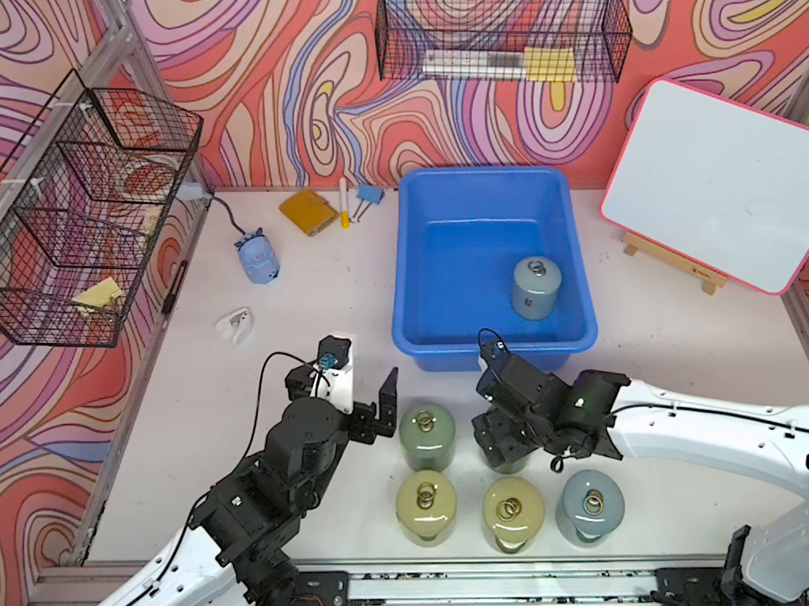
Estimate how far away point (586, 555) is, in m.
0.793
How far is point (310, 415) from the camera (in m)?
0.582
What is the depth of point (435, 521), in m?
0.732
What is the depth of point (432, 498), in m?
0.745
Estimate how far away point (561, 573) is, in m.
0.782
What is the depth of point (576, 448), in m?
0.574
